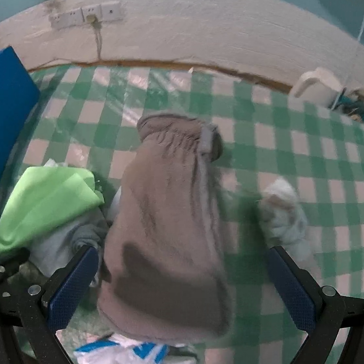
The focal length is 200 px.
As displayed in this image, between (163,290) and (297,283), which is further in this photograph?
(163,290)

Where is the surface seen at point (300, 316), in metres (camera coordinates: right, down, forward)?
(0.050, 0.055, 0.059)

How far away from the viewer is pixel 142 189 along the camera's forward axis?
157 mm

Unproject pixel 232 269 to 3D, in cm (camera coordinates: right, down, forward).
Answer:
(5.2, 9.1, 19.1)

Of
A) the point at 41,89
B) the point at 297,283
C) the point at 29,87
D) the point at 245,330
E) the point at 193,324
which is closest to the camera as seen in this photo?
the point at 297,283

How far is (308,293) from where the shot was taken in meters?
0.058

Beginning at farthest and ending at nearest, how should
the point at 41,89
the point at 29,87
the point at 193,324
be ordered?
the point at 41,89
the point at 29,87
the point at 193,324

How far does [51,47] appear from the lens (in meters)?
0.648

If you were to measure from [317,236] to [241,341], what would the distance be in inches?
6.16

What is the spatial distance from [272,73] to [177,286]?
88.8cm

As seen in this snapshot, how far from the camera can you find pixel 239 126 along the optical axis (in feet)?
0.815

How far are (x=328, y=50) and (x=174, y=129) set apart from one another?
813 millimetres

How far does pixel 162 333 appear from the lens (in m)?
0.117

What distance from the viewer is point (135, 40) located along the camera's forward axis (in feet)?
2.156

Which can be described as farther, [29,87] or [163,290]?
[29,87]

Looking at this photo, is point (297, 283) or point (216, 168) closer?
point (297, 283)

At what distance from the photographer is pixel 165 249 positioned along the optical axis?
0.145 m

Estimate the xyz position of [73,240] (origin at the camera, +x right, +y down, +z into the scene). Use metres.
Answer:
(-0.097, 0.051, 0.156)

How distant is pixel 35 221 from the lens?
14.5 centimetres

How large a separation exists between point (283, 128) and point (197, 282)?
231 mm

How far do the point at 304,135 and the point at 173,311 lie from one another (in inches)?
11.05

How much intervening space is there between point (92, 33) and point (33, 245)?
859 millimetres

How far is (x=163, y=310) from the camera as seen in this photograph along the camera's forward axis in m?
0.124
